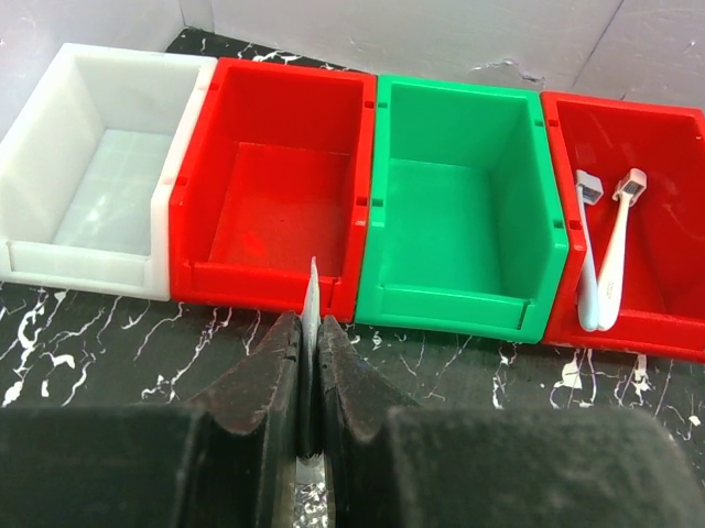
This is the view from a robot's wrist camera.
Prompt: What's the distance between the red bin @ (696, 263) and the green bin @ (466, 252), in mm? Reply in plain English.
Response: The estimated distance from the green bin @ (466, 252) to the red bin @ (696, 263) is 152 mm.

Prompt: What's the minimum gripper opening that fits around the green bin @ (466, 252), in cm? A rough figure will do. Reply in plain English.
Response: The span of the green bin @ (466, 252) from edge to edge is 12 cm.

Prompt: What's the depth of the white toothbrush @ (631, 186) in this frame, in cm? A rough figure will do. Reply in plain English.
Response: The white toothbrush @ (631, 186) is at a depth of 38 cm.

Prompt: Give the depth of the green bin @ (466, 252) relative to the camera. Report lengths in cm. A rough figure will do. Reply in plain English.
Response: From the lens, the green bin @ (466, 252) is about 37 cm away.

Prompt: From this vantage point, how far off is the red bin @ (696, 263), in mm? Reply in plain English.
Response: The red bin @ (696, 263) sits 323 mm from the camera.

